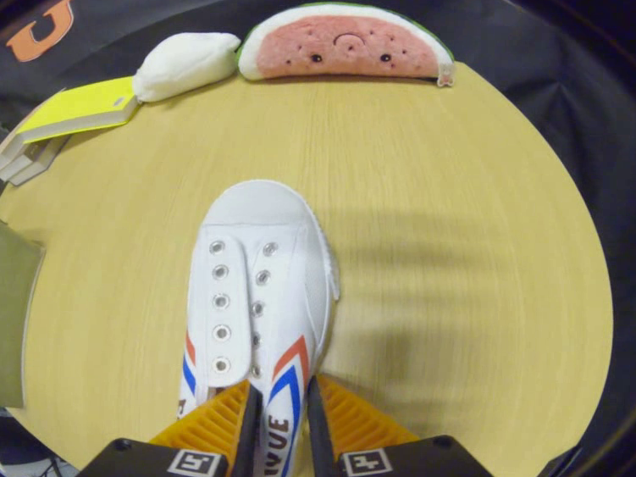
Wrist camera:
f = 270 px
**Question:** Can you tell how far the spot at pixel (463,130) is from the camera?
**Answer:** 0.261 meters

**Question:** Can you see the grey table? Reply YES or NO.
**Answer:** NO

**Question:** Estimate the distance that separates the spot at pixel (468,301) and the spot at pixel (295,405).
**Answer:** 0.135 meters

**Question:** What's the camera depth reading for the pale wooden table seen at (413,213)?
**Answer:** 0.197 meters

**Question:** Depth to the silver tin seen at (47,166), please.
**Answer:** silver tin not found

